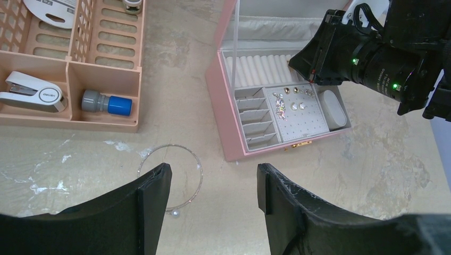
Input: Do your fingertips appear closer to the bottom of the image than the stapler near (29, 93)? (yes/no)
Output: yes
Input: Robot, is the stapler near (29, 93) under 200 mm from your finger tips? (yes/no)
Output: no
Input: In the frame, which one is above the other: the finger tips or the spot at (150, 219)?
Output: the finger tips
